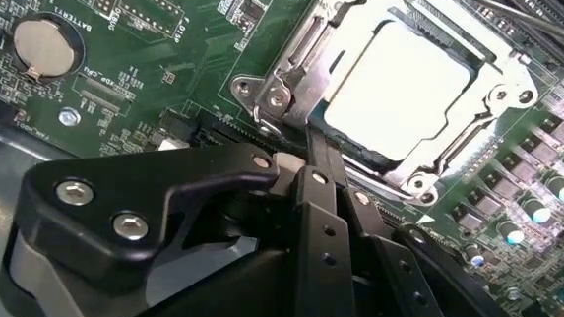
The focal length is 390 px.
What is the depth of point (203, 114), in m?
0.152
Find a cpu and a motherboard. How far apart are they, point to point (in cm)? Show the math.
Cpu: at (399, 81), depth ≈ 14.0 cm
Motherboard: at (171, 27), depth ≈ 13.8 cm
Offset across the image ≈ 8.4 cm
Depth offset = 14.0 - 13.8 = 0.2 cm
Distance = √(offset across the image² + depth offset²) = √(8.4² + 0.2²) = 8.4 cm
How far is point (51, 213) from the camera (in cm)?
6.5
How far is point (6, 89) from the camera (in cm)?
14.8
